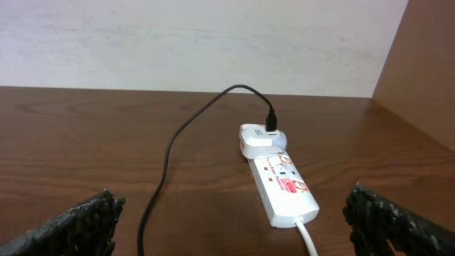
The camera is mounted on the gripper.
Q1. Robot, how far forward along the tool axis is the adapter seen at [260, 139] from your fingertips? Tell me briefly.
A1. Approximately 23.5 cm.

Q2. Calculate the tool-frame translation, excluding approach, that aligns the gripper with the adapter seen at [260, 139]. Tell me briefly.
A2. Move the gripper 5.1 cm right and 8.8 cm down.

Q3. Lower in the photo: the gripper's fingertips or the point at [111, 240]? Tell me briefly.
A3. In the photo, the point at [111, 240] appears lower than the gripper's fingertips.

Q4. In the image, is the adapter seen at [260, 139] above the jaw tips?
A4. Yes.

